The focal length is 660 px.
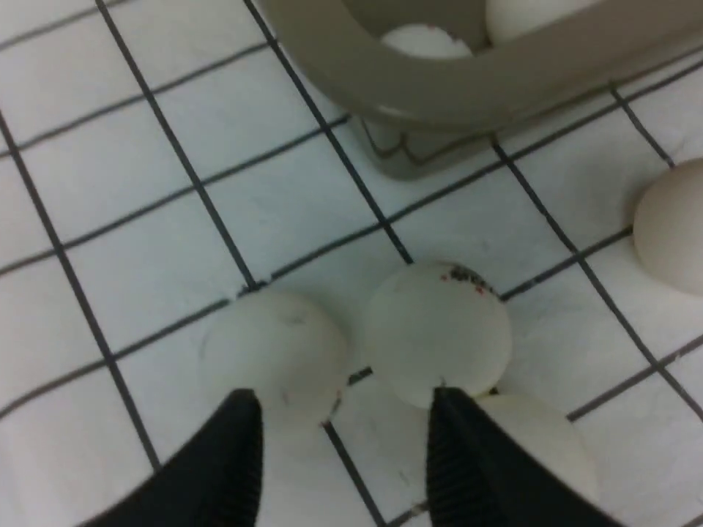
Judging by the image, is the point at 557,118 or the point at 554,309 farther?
the point at 557,118

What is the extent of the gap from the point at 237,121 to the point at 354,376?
0.311ft

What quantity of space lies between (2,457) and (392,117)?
14.4 cm

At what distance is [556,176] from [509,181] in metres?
0.016

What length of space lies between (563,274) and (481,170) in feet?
0.140

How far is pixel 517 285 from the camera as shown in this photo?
0.205m

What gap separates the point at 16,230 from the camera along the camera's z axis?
20.4cm

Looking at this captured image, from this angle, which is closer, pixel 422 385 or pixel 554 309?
pixel 422 385

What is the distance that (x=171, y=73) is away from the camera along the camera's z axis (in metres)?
0.228

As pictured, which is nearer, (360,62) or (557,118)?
(360,62)

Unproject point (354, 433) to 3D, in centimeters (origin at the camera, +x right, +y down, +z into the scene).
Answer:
(0.1, 4.8, 18.7)

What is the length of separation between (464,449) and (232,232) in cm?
13.1

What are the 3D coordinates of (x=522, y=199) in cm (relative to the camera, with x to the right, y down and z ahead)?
(5.5, -2.1, 21.6)

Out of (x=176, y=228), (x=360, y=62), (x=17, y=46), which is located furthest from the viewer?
(x=17, y=46)

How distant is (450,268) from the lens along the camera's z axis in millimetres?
169

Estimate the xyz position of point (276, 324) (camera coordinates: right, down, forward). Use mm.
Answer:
(-21, 17, 186)

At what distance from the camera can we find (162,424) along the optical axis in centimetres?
18.6

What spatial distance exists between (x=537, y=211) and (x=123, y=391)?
13.9 cm

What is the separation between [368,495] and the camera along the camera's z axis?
18.1 centimetres

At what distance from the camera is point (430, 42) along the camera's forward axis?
0.180 meters

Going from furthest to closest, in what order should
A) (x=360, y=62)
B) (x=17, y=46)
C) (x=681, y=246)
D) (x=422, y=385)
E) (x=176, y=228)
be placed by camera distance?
(x=17, y=46) → (x=176, y=228) → (x=681, y=246) → (x=422, y=385) → (x=360, y=62)

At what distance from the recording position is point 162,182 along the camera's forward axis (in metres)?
0.213

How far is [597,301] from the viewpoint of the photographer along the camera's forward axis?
20.5 centimetres
